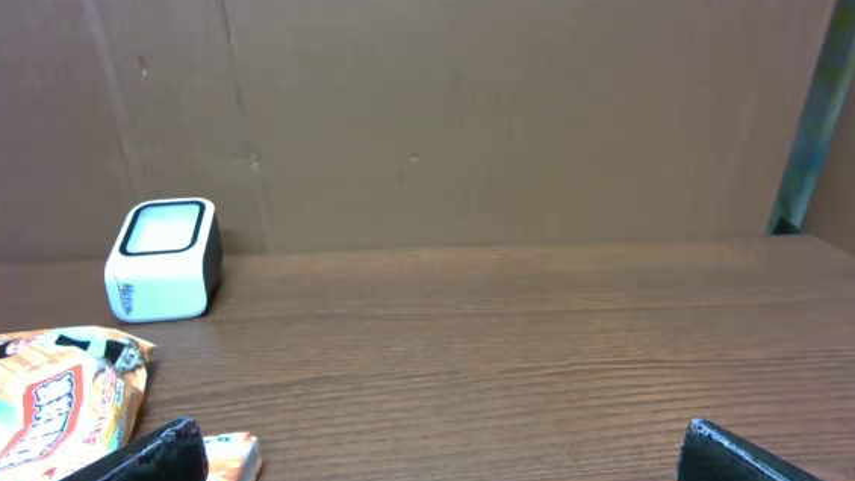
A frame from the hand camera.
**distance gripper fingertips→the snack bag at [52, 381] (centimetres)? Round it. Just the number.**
36

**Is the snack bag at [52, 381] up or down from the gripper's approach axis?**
down

